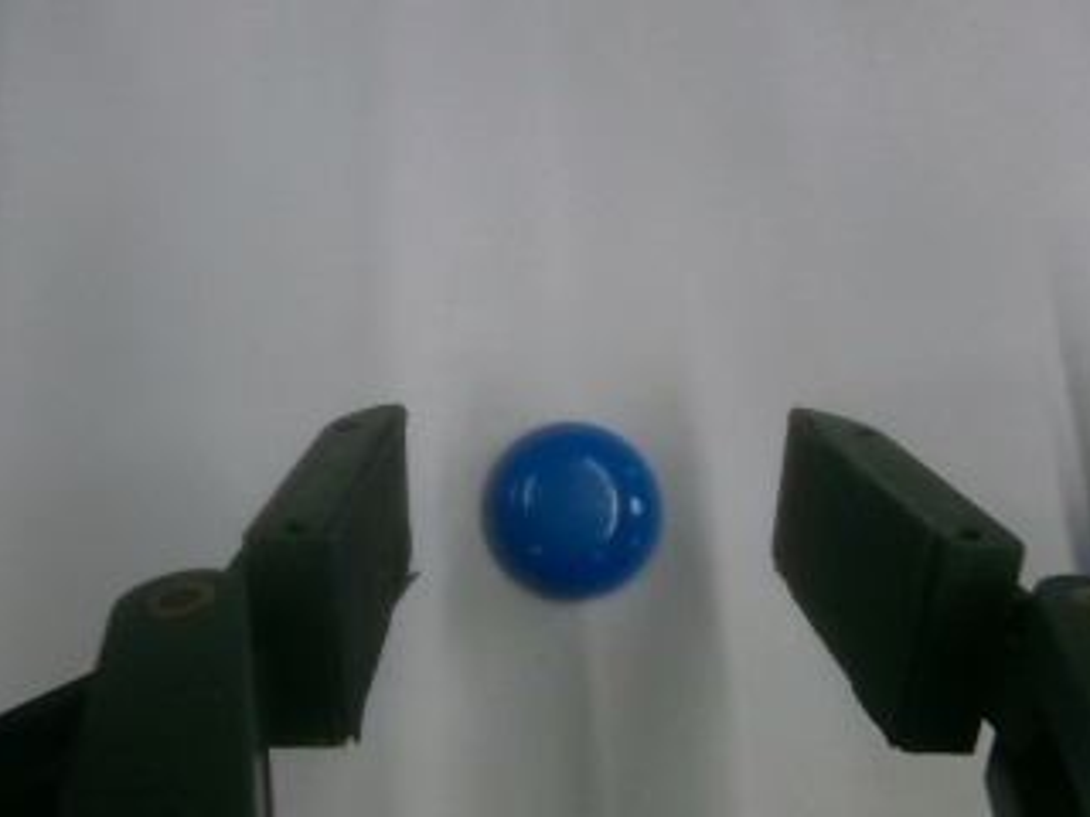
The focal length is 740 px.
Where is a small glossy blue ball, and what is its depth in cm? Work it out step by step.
Position in the image: (573, 508)
Endpoints: (572, 423), (572, 600)
Size in pixels = 600 - 423 = 177 px
True size ≈ 2.9 cm
Distance from the camera = focal length · true size / size in pixels = 740 · 2.9 / 177 = 12.1 cm
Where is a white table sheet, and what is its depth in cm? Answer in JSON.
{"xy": [488, 205], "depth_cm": 13.5}
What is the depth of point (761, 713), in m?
0.122
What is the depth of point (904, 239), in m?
0.139
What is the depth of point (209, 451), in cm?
12.4
